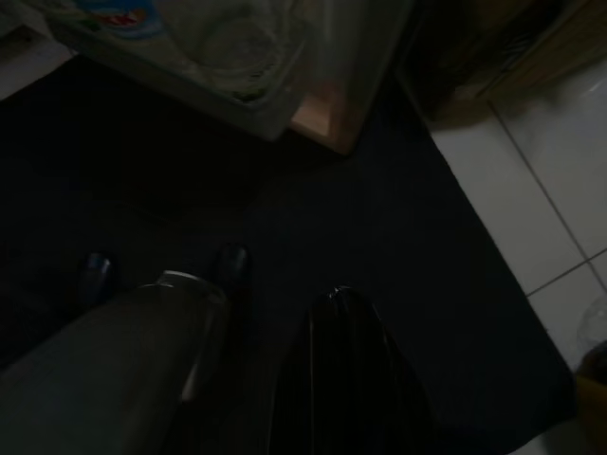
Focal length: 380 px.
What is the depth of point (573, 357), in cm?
62.5
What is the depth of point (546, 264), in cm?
63.2
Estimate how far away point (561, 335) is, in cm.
62.7
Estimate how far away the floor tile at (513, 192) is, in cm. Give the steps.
Actual size ≈ 11.3 cm
Edge pixels: (478, 214), (534, 180)
Size in pixels = √((534 − 478)² + (214 − 180)²) = 66 px
Depth = focal length × actual size ÷ size in pixels = 380 × 11.3 ÷ 66 = 65.1 cm
